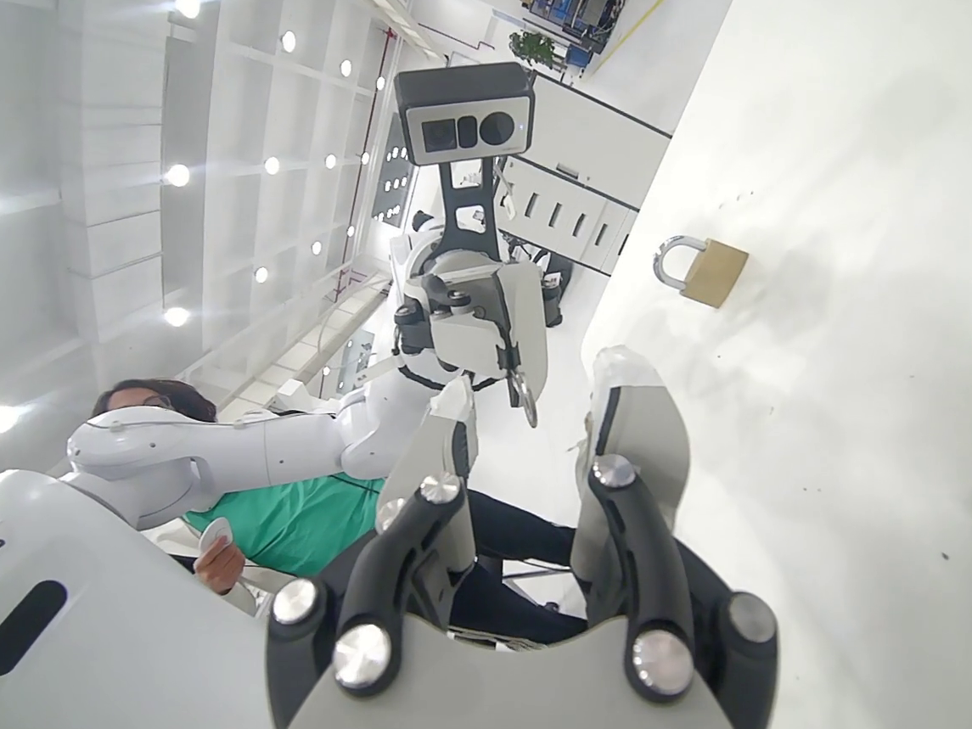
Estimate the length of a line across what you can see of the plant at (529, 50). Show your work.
Actual span ≈ 56.1 cm
Edges: (510, 50), (553, 50)
Span in the image = 553 - 510 = 43 px
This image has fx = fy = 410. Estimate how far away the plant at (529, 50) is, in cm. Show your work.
Depth = focal length · actual span / span in the image = 410 · 56.1 / 43 = 534.9 cm
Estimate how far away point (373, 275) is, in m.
6.419
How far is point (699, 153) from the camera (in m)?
0.408
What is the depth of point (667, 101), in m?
2.613
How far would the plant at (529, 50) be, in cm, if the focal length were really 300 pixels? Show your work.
Depth = focal length · actual span / span in the image = 300 · 56.1 / 43 = 391.4 cm
